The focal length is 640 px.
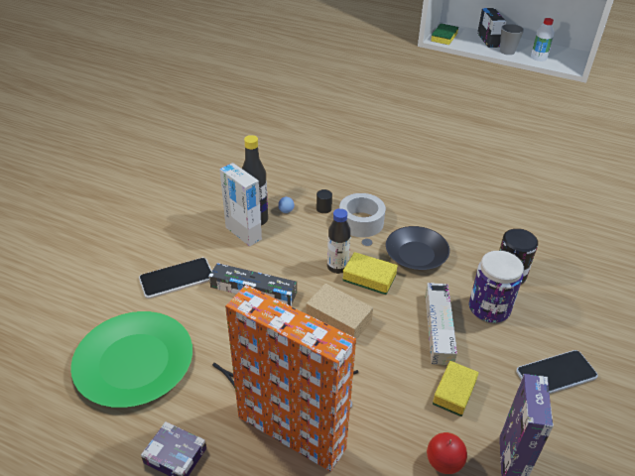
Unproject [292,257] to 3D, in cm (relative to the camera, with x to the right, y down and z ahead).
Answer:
(-5.8, 4.4, 146.9)

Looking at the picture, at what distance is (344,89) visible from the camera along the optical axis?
2048mm

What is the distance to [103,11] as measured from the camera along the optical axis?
2.47 m

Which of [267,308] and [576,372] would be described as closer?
[267,308]

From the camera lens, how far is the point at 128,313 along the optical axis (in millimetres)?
1311

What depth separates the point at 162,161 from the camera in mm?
1741

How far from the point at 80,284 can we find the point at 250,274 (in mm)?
373

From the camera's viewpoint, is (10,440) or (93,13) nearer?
(10,440)

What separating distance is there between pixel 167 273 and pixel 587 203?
1059 millimetres

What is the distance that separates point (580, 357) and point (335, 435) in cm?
55.1

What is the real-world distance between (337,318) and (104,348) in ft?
1.52

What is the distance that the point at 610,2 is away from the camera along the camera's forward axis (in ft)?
6.33

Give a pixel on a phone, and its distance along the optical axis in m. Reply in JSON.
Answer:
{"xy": [561, 370], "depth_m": 1.236}

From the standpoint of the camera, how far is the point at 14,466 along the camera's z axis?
108.0cm

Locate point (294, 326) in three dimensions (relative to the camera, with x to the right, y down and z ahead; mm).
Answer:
(-34, 129, 926)

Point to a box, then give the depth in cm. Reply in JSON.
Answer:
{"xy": [291, 375], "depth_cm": 96.7}

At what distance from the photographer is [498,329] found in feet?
4.33

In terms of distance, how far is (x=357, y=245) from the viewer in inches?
59.17

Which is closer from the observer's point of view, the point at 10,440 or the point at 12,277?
the point at 10,440
